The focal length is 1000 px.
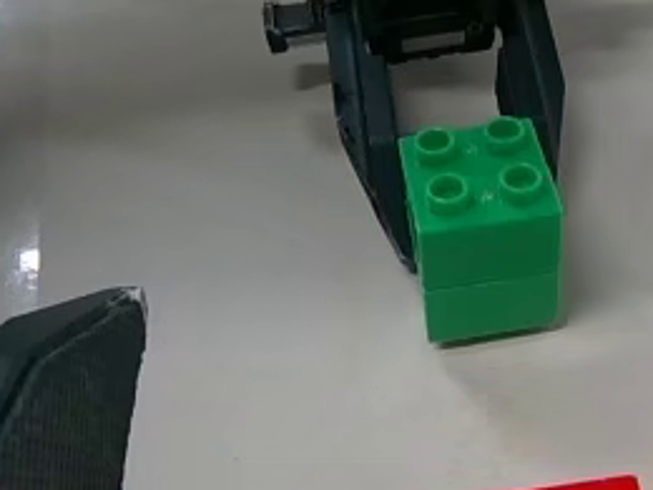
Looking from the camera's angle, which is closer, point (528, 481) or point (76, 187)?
point (528, 481)

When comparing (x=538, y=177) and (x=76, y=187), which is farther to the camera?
(x=76, y=187)

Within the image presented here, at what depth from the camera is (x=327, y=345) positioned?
0.24 m

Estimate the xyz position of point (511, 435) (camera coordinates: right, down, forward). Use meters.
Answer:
(0.041, 0.042, 0.219)

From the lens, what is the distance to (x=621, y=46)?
299mm

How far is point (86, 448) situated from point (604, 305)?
0.583 ft

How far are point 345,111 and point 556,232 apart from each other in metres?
0.07

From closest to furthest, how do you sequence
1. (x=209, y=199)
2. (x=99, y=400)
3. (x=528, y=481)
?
(x=99, y=400) < (x=528, y=481) < (x=209, y=199)

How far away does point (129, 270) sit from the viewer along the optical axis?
274 mm

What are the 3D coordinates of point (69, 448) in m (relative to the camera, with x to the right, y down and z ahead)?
(-0.020, 0.016, 0.080)

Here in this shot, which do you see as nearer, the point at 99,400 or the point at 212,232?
the point at 99,400

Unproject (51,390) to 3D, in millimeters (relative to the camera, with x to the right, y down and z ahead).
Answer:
(-21, 11, 78)

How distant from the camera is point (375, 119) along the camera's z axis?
0.25 m

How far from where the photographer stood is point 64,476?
0.258 ft

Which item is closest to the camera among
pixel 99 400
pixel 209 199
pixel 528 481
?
pixel 99 400

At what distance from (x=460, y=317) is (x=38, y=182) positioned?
5.63 inches

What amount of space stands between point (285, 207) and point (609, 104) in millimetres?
99

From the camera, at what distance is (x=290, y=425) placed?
22.9 centimetres

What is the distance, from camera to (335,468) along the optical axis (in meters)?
0.22

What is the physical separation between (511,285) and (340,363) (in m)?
0.05

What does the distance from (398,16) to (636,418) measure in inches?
4.81

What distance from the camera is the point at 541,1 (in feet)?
0.86

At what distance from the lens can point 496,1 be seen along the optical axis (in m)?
0.27
